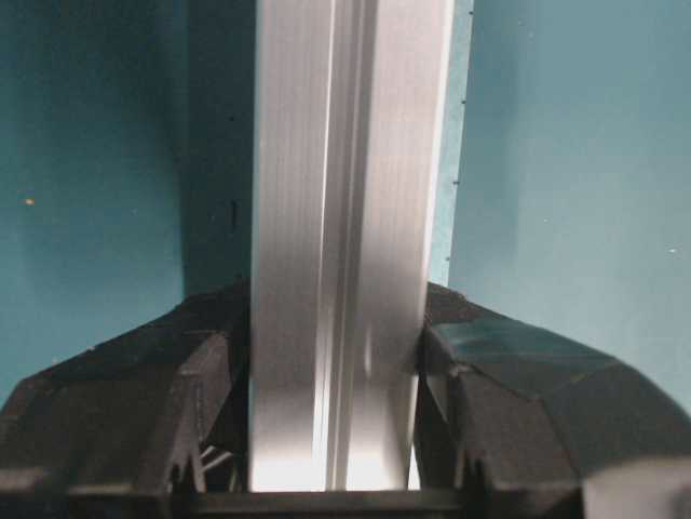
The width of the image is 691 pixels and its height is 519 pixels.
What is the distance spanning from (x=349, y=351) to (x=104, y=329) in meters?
0.076

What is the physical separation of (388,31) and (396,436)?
6.8cm

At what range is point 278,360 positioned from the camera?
11.8 centimetres

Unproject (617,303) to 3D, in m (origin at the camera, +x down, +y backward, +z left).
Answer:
(0.012, -0.170, -0.070)

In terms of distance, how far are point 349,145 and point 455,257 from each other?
0.064m

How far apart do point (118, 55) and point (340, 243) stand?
0.233ft

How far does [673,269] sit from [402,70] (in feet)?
0.326

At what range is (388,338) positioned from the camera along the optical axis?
0.384 ft

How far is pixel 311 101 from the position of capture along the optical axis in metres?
0.109

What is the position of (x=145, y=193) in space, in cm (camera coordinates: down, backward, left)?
(-1.4, -15.8, 4.3)

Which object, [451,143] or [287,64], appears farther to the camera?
[451,143]

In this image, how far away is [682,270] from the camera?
0.167 m

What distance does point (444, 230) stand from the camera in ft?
0.539

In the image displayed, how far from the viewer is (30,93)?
15.1 centimetres

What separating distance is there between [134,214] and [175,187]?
12mm

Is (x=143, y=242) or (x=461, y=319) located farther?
(x=143, y=242)

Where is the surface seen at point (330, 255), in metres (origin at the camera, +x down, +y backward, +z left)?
(0.000, -0.117, 0.000)

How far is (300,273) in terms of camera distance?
11.5cm

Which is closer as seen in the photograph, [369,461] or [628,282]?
[369,461]

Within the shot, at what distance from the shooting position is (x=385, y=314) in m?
0.116

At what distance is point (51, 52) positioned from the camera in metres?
0.148
